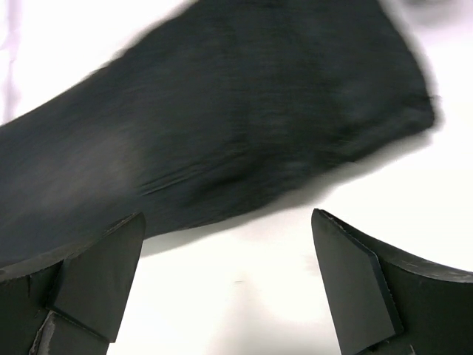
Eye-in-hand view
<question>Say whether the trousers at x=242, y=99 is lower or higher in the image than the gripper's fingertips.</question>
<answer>The trousers at x=242, y=99 is higher in the image.</answer>
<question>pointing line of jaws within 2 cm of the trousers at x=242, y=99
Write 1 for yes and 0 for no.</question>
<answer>1</answer>
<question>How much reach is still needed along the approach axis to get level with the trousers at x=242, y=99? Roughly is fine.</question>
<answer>Looks like 4 in.</answer>
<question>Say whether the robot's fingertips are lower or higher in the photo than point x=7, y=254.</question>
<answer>In the photo, the robot's fingertips appear higher than point x=7, y=254.</answer>
